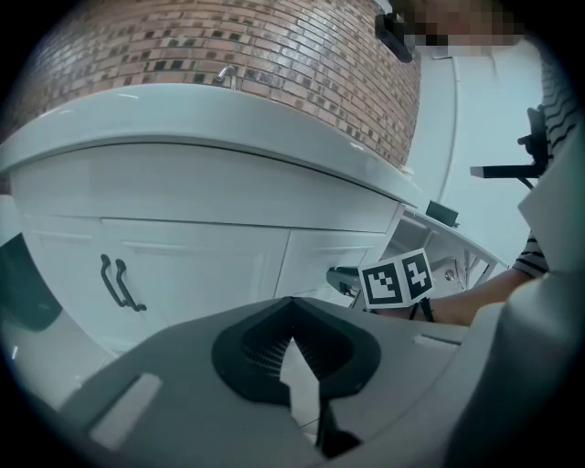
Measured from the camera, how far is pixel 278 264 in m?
0.236

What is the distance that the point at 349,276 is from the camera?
9.89 inches

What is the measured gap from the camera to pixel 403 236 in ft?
3.264

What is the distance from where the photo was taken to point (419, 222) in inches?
34.86

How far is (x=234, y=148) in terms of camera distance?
0.125 meters

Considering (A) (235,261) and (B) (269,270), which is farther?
(B) (269,270)

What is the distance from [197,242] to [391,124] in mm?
1279

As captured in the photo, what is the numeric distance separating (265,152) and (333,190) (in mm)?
122

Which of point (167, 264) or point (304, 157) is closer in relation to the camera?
point (304, 157)

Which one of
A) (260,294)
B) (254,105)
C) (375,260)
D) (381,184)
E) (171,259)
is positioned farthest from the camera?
(375,260)

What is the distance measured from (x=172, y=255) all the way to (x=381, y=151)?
1181 millimetres

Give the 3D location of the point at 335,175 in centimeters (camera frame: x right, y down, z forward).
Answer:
(6.5, -8.5, 19.3)

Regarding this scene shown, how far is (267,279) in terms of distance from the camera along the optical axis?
0.242 m

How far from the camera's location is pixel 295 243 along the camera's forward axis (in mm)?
229

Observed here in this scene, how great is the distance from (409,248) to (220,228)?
1.326 metres

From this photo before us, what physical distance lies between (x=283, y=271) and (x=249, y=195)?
0.152 meters

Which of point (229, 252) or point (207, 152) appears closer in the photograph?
point (207, 152)

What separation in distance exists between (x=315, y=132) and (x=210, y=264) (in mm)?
221

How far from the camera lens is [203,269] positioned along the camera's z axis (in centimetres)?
18.5

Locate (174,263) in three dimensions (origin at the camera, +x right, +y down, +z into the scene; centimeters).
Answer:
(-17.1, 4.6, 16.2)

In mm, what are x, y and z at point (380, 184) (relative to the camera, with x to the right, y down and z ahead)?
(145, -79, 197)

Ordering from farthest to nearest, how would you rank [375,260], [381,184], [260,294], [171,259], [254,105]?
[375,260] > [260,294] > [381,184] > [171,259] > [254,105]

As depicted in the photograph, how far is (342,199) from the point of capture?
0.223 m
